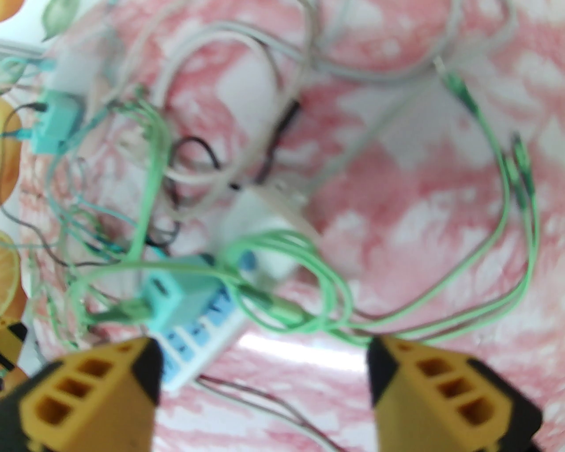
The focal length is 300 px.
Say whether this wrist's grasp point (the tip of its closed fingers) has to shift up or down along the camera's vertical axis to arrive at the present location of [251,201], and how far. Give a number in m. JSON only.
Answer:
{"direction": "up", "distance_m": 0.056}

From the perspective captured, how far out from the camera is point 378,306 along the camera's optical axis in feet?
0.54

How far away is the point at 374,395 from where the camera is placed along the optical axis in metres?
0.08

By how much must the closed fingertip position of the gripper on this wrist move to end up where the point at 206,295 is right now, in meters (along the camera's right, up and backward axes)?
(-0.034, 0.004, -0.067)

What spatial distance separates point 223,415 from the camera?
0.22 m

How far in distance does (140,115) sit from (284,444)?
329 millimetres

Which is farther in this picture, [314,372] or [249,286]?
[314,372]

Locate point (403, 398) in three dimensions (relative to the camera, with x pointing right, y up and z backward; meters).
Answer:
(0.038, -0.051, -0.061)

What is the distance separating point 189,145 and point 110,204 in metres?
0.12

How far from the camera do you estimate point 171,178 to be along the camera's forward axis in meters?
0.23

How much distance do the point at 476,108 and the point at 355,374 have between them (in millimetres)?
189

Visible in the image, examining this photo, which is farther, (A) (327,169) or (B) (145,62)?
(B) (145,62)

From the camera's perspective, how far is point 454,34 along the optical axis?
13.0 cm

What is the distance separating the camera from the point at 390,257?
0.16 m

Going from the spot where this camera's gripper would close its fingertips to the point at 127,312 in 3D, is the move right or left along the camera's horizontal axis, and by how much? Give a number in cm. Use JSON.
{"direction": "left", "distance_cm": 7.0}

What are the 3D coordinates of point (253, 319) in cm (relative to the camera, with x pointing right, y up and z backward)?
(-0.7, -5.9, -15.9)

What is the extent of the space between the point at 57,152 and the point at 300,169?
273 mm

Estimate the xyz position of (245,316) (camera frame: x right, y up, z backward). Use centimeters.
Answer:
(-1.2, -6.2, -17.1)

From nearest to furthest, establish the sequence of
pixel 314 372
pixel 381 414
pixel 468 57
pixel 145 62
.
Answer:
pixel 381 414
pixel 468 57
pixel 314 372
pixel 145 62

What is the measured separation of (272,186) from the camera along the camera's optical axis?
0.594ft

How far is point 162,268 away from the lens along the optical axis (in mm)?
140

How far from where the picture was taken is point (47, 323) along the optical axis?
1.354 feet

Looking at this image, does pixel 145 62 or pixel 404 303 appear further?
pixel 145 62

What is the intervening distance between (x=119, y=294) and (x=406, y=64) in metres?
0.33

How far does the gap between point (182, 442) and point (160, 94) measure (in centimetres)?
38.0

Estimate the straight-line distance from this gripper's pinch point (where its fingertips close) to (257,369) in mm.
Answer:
136

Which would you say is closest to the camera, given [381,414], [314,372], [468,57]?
[381,414]
